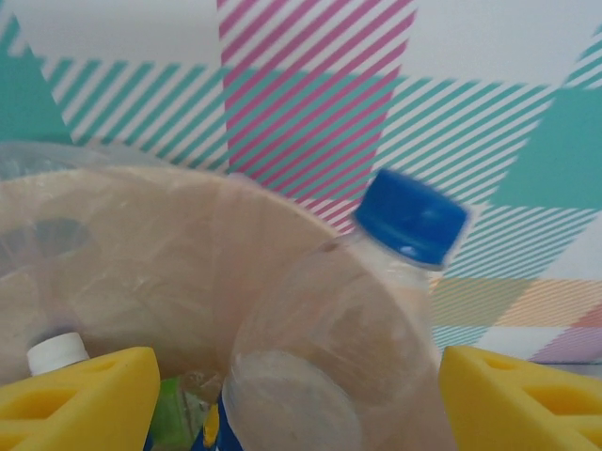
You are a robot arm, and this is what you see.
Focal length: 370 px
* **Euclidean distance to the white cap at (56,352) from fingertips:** 0.20m
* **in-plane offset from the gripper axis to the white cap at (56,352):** left 0.15m / down 0.09m
